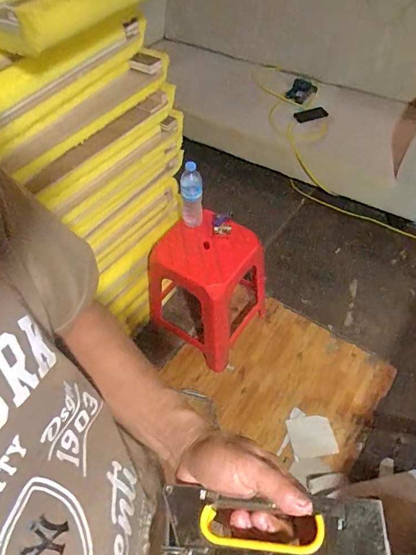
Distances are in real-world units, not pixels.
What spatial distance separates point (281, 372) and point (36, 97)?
1.199 meters

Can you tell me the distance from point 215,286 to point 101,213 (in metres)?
0.391

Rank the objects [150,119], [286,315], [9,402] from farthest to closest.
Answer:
[286,315] > [150,119] > [9,402]

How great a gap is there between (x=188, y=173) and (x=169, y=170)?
2.23 inches

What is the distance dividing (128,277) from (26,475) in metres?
1.176

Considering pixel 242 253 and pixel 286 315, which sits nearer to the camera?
pixel 242 253

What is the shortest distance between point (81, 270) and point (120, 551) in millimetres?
249

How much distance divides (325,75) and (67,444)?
2.161 meters

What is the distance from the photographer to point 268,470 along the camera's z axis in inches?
12.01

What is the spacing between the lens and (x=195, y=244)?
1245mm

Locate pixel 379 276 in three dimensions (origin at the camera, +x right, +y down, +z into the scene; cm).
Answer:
(77.1, -0.3, 175.3)

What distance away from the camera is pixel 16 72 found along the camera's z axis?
663 mm

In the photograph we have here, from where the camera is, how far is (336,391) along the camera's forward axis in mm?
1386

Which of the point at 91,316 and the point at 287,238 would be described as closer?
the point at 91,316

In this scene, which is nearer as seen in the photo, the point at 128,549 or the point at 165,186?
the point at 128,549

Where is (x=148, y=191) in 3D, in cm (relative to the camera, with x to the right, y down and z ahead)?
(-17.0, -24.6, 113.1)

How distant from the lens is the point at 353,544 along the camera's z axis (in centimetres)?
27.8

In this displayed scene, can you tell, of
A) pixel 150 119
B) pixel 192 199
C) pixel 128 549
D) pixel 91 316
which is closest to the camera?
pixel 128 549

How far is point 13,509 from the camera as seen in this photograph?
0.261 metres

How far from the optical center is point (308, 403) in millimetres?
1387

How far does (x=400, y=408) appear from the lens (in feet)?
4.515

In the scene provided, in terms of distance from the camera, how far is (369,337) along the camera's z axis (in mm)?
1623

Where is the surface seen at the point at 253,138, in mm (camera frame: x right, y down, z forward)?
(244, -751, 2129)
